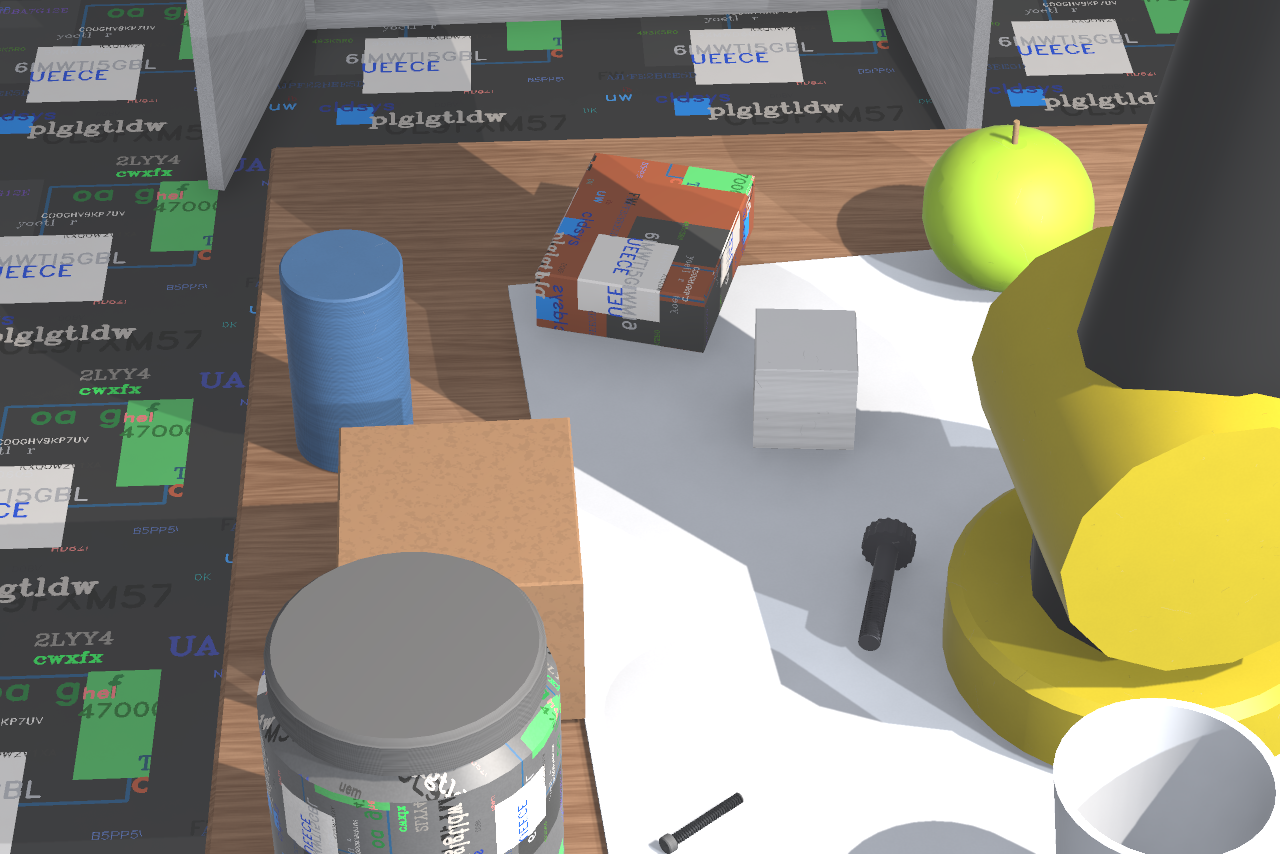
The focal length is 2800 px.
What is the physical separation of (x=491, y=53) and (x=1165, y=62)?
62.4cm

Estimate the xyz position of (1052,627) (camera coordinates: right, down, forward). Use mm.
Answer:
(139, 68, 943)

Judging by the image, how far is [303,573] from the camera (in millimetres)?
1019

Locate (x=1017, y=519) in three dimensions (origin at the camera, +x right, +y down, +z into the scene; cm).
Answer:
(13.3, 3.3, 98.5)

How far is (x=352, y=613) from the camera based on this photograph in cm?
81.4

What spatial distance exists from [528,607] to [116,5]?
6.444ft

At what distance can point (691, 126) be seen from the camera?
8.224 feet

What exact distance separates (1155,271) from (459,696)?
249mm

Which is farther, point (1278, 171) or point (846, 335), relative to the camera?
point (846, 335)

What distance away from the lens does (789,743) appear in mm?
949

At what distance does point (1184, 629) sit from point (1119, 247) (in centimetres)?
12.7

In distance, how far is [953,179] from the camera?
3.660 feet

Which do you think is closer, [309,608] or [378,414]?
[309,608]

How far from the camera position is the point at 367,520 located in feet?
3.086

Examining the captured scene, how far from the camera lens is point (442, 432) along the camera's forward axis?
0.977m

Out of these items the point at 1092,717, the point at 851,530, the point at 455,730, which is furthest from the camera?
the point at 851,530

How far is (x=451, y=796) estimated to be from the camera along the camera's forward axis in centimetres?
78.5
